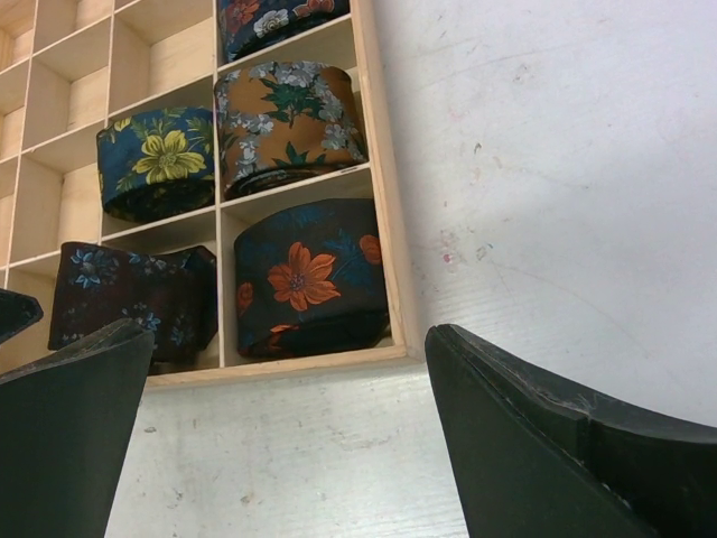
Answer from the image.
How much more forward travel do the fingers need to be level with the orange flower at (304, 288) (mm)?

80 mm.

